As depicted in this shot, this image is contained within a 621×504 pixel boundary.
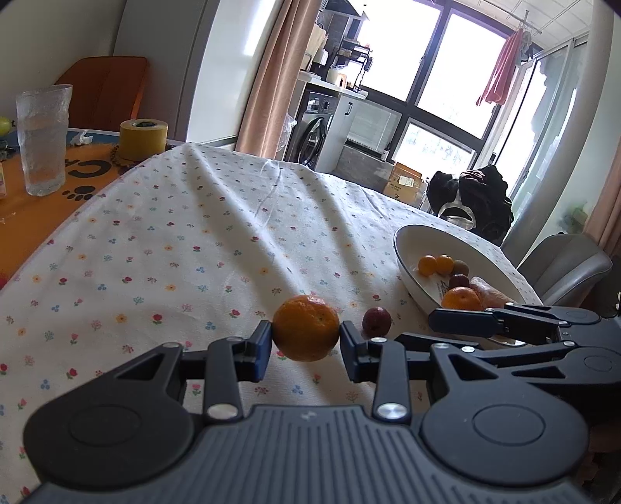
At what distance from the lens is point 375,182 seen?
8.985ft

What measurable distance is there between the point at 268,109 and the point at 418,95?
6.342ft

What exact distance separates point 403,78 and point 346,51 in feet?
1.994

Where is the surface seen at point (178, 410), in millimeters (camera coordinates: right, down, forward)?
(-29, 34, 54)

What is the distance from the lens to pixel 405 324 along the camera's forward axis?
25.5 cm

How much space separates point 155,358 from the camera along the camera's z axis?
8.6 centimetres

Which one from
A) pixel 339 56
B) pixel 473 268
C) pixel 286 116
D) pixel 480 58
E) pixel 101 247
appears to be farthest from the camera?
pixel 339 56

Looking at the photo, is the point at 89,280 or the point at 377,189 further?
the point at 377,189

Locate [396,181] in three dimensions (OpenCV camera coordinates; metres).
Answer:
(0.780, -0.677, 2.384)

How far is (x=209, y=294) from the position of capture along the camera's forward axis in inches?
8.16

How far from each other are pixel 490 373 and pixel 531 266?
1.376 m

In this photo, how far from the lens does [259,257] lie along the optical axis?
25.3cm

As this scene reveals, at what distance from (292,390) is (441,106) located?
2.875 meters

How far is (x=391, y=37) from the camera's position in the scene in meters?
2.137

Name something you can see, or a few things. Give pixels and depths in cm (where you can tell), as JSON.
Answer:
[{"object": "white flower-print tablecloth", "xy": [186, 240], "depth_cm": 25.0}, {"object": "round orange mandarin", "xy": [306, 328], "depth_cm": 14.4}, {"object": "yellow tape roll", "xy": [143, 140], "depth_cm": 34.9}, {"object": "clear ribbed glass", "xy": [42, 140]}]

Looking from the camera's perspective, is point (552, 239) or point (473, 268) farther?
point (552, 239)

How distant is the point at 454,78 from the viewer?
2038 mm

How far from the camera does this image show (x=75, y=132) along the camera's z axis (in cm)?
36.7
